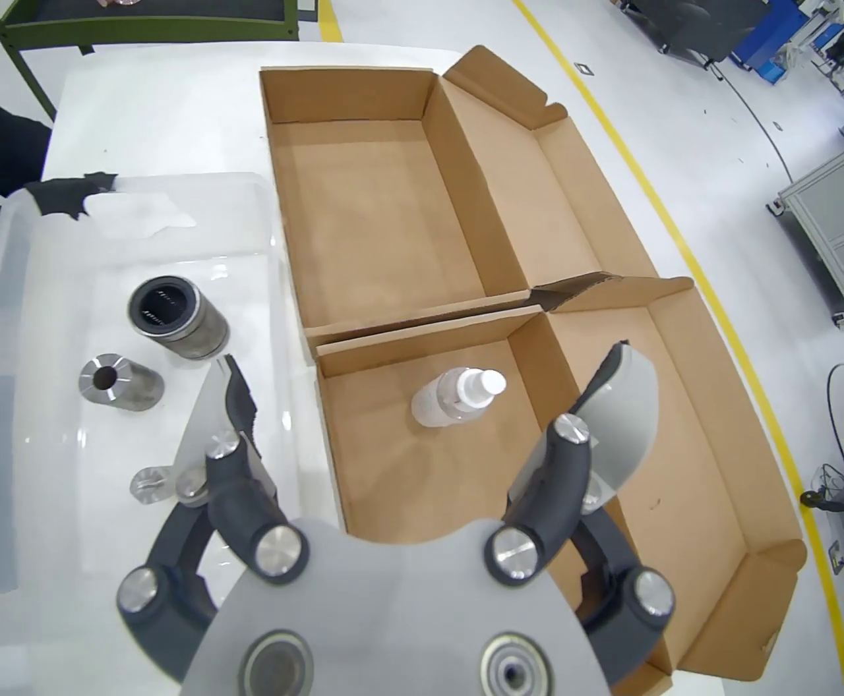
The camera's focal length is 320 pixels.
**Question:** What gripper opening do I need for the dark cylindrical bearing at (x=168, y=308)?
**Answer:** 5.0 centimeters.

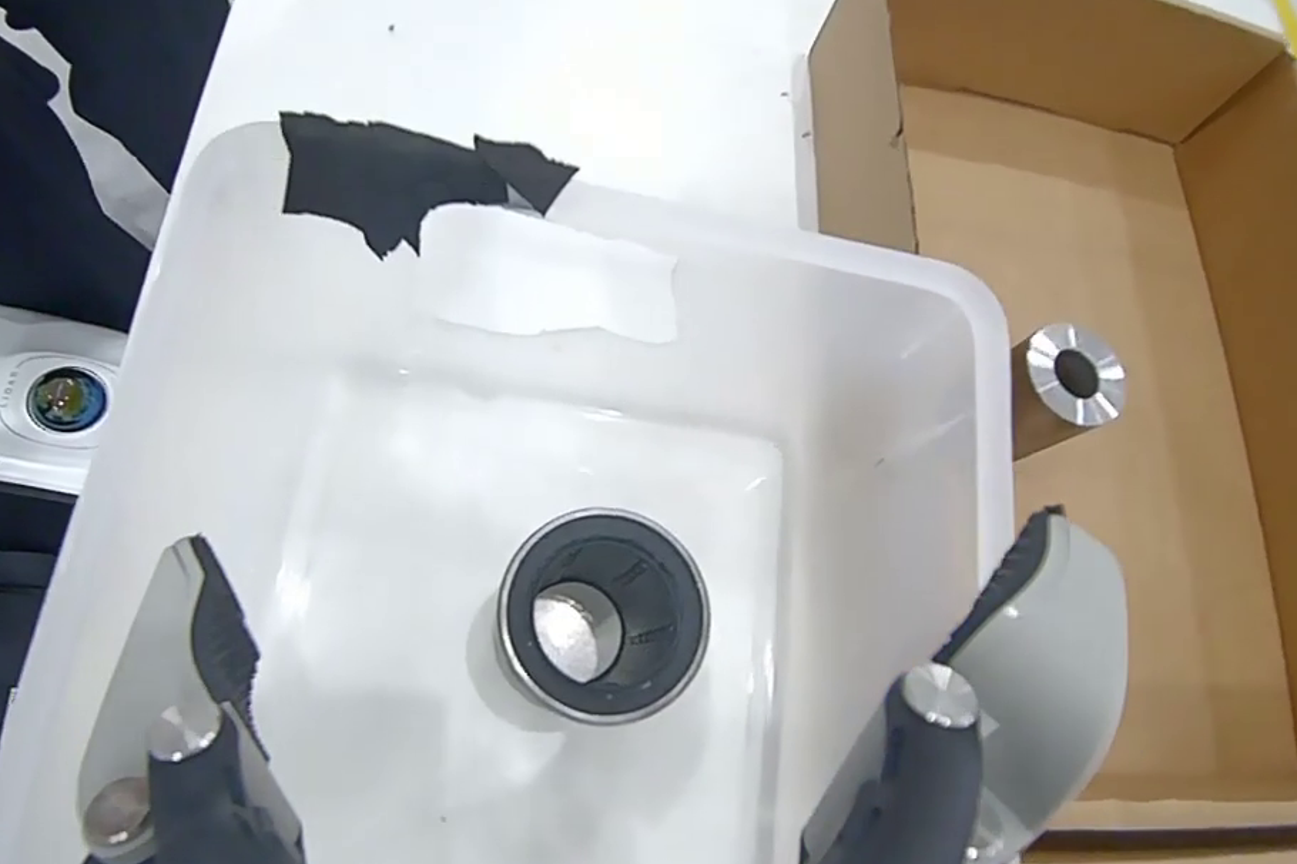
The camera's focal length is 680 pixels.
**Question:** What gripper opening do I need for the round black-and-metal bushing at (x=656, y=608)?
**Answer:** 5.0 centimeters.

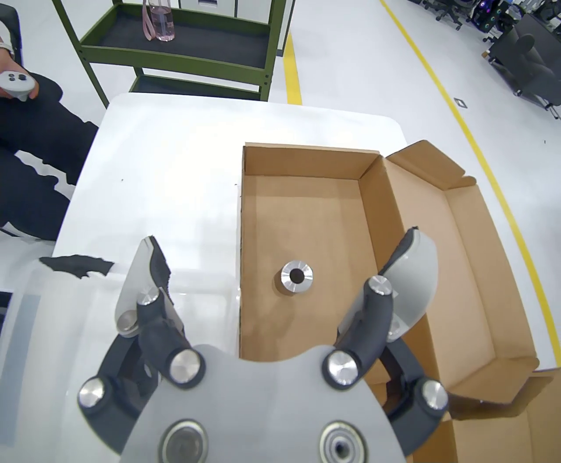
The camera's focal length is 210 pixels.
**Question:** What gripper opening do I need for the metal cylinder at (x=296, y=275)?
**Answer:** 3.8 centimeters.

